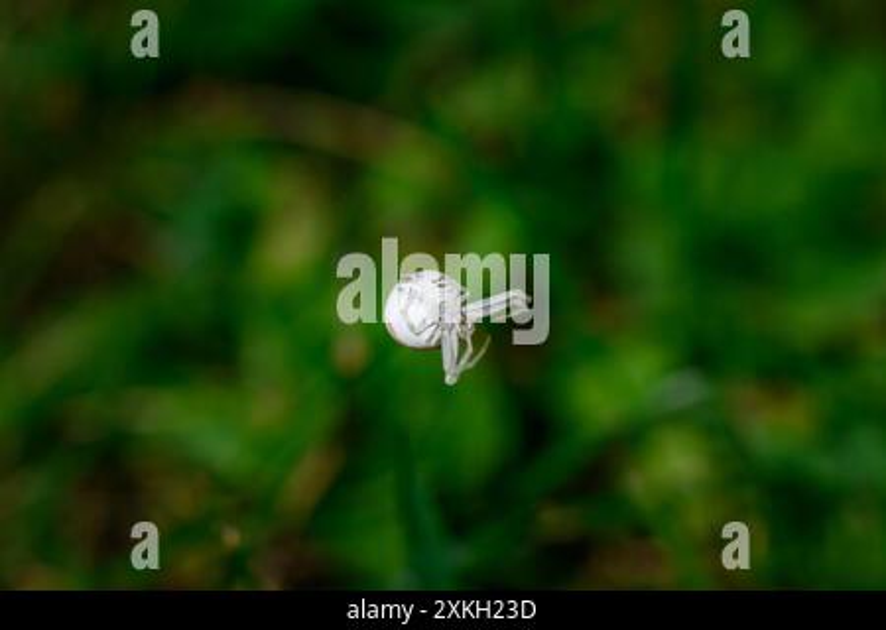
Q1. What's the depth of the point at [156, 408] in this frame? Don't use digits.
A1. twenty-six centimetres

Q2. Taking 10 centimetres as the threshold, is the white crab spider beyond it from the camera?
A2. yes

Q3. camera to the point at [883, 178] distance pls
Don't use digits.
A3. twenty-seven centimetres

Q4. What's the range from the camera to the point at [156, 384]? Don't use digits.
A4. twenty-six centimetres

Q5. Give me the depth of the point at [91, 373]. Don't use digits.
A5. twenty-six centimetres

